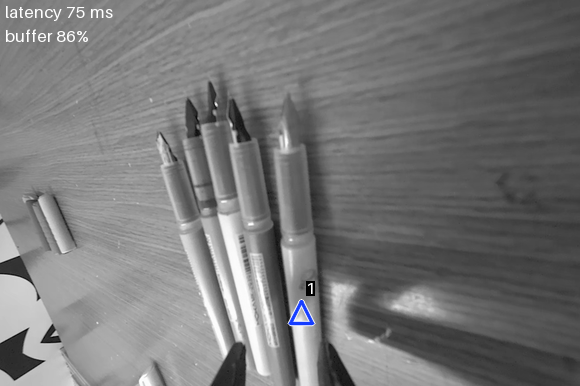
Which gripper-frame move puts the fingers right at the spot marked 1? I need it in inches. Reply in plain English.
0.3 in to the right, 0.4 in up and 0.4 in forward in the hand's frame.
